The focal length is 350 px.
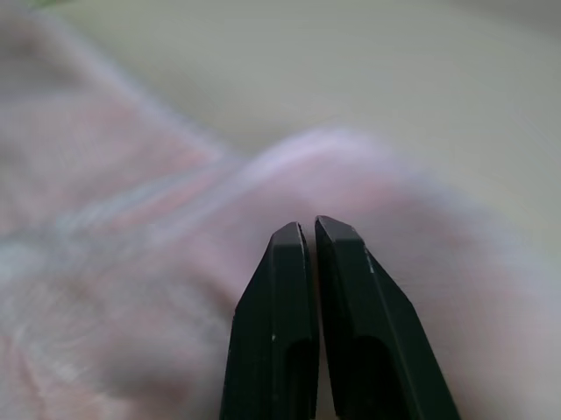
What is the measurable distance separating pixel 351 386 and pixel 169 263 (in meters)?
0.061

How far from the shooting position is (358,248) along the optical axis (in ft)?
0.244

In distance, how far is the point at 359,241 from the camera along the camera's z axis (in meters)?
0.077

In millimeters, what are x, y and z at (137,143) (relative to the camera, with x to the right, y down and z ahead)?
(-65, -31, 162)

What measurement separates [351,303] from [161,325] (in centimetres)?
4.9

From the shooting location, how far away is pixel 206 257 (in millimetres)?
100

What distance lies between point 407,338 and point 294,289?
2.1cm

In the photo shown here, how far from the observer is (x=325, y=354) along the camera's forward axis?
0.078 m

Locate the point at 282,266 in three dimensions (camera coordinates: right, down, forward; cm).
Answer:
(0.2, 1.2, 7.1)

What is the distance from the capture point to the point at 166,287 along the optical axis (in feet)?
0.307

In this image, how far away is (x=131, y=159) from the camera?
0.504ft

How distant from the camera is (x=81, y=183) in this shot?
5.77 inches

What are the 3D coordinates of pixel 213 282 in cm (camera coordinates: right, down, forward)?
(-1.7, 2.0, 9.3)

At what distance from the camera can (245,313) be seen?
6.5cm

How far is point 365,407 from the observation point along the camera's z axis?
6.3 cm
